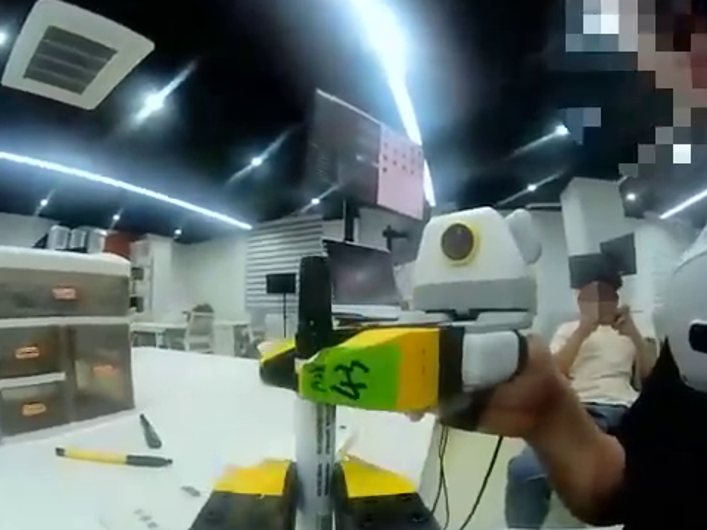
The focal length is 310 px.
**Question:** Could you estimate how far the point at <80, 183> is from the camera? Give it in meters. No need to be exact.
**Answer:** 3.0 m

**Question:** Work out which of the point at <143, 215> and the point at <283, 117> is closer to the camera.
**Answer:** the point at <283, 117>

**Question:** How far is the point at <485, 354> to the point at <283, 117>? Give it in meters. No need to be exact.
**Answer:** 3.2 m

**Question:** I need to know if the point at <485, 354> is closer than 0.05 m to the camera. (yes/no)
**Answer:** no

**Question:** Say the depth of the point at <206, 211>. Give it in meters. No need to be exact.
**Answer:** 4.6 m

**Question:** depth of the point at <133, 240>
Give it in meters. No need to be exact.
**Answer:** 4.7 m

**Question:** What is the distance between the point at <133, 240> and the point at <111, 243>, measured point to point? Give it in meters. No need to be exact.
**Answer:** 0.5 m

